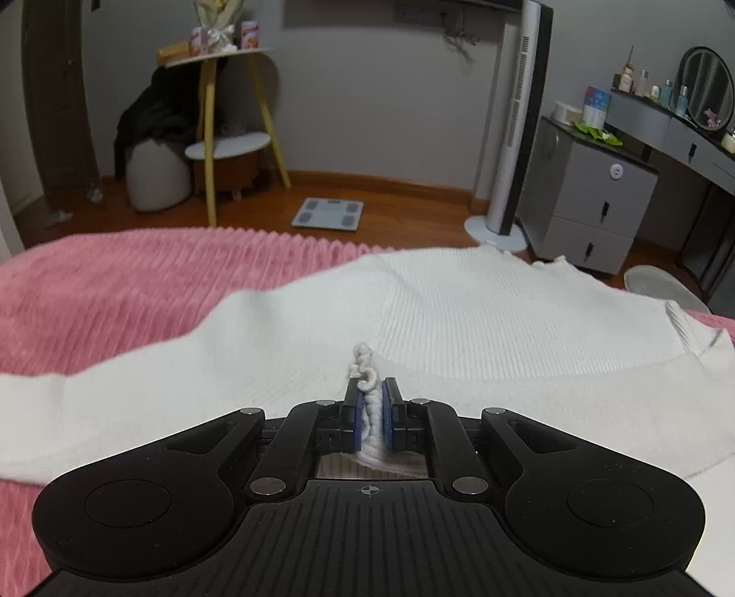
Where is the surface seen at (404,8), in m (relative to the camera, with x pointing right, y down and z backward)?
(0.156, -1.249, -1.050)

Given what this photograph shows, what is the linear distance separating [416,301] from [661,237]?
2.039 meters

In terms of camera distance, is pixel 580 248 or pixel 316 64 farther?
pixel 316 64

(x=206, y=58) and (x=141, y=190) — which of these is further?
(x=141, y=190)

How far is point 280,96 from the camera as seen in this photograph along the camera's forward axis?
1.394 m

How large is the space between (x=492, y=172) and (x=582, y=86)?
619mm

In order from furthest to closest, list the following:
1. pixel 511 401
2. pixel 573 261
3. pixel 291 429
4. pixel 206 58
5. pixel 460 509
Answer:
pixel 573 261, pixel 206 58, pixel 511 401, pixel 291 429, pixel 460 509

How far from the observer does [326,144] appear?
5.056 ft

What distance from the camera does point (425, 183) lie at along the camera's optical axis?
1611 mm

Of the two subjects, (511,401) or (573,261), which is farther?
(573,261)

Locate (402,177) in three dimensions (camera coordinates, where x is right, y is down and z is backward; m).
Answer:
(0.167, -0.621, -1.610)

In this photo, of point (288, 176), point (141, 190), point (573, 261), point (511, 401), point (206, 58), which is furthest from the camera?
point (288, 176)

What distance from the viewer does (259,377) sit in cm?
19.2

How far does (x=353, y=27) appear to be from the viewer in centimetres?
114.3

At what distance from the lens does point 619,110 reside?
943 millimetres

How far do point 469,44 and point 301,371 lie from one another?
1.543 metres

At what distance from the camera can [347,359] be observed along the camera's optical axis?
21.1 cm

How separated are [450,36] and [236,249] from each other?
56.15 inches

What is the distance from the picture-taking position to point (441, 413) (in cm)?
9.7

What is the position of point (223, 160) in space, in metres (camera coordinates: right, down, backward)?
(-0.632, -0.635, -1.328)

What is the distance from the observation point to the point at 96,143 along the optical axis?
5.249 feet

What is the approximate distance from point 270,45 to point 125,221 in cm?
113.0

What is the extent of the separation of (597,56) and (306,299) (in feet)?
5.241
